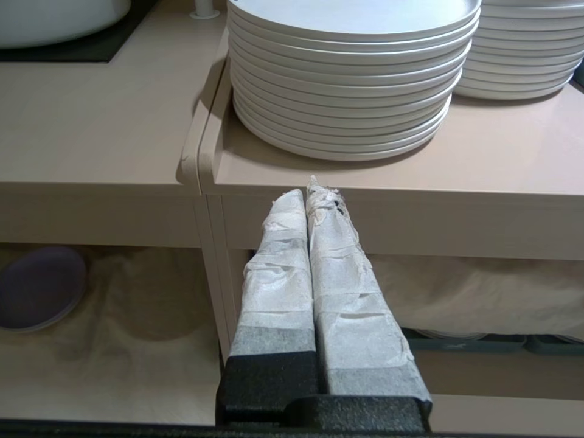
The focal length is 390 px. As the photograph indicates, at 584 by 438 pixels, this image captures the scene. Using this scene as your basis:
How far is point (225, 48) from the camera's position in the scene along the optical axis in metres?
0.51

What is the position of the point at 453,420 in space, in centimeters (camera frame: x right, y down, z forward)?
(31.2, 39.0, 76.1)

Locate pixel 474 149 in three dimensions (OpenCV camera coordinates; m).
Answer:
(0.186, -0.071, 0.404)

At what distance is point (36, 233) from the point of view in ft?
1.34

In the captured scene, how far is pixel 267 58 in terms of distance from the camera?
12.75 inches

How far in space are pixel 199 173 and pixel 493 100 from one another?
1.184 ft

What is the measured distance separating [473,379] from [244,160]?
24.41 inches

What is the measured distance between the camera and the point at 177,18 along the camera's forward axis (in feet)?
2.15

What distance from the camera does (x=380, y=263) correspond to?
598 mm

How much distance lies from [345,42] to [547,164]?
0.24m

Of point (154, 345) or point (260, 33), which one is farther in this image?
point (154, 345)

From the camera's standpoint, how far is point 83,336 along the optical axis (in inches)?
27.15

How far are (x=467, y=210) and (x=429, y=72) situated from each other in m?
0.13

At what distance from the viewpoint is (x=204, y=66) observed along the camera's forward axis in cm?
52.6

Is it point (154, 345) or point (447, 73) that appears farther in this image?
point (154, 345)

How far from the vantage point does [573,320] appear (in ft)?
2.28

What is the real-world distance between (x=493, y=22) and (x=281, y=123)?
9.86 inches

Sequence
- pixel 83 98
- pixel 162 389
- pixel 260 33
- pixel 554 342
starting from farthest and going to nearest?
pixel 554 342 > pixel 162 389 > pixel 83 98 > pixel 260 33

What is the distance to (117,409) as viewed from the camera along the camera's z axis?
66.3cm

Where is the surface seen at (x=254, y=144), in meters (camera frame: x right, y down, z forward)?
(-0.038, -0.076, 0.394)

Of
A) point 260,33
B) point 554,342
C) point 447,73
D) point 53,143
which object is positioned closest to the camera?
point 260,33

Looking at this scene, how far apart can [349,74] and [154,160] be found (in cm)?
19.8
